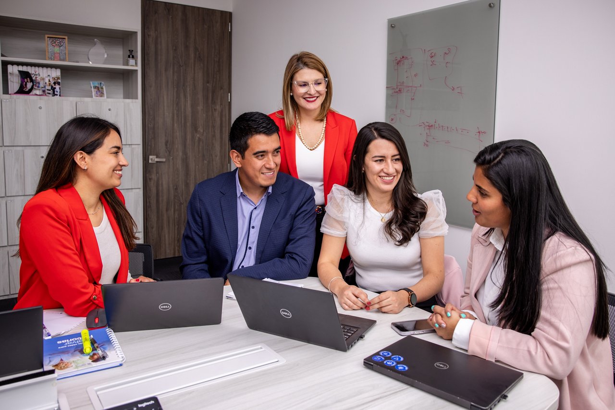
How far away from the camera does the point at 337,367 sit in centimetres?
142

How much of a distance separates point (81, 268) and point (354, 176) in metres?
1.27

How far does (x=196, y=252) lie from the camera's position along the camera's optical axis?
2.48m

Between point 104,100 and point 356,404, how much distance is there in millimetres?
4209

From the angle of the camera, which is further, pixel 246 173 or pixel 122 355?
pixel 246 173

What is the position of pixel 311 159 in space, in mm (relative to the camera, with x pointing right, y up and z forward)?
(24, 267, 2926)

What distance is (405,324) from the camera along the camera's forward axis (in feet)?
5.59

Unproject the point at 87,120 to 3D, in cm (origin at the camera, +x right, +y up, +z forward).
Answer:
(-94, 36, 216)

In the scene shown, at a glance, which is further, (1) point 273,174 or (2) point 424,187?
(2) point 424,187

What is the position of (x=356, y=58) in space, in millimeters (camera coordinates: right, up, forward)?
(397, 1196, 4098)

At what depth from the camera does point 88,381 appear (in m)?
1.33

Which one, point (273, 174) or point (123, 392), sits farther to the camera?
point (273, 174)

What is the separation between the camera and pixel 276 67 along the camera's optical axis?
509 cm

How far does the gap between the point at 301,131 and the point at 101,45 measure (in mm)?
2983

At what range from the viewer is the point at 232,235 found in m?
2.46

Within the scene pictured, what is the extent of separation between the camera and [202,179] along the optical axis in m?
5.84

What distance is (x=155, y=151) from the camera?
17.9ft

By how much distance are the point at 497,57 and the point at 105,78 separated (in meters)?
3.85

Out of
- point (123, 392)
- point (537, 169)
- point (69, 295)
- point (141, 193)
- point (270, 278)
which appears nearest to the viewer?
point (123, 392)

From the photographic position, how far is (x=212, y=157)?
5.81 m

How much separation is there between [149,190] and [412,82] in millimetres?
3174

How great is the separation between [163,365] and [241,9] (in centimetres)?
496

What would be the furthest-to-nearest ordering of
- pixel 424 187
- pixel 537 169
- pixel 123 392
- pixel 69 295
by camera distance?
pixel 424 187 > pixel 69 295 > pixel 537 169 > pixel 123 392
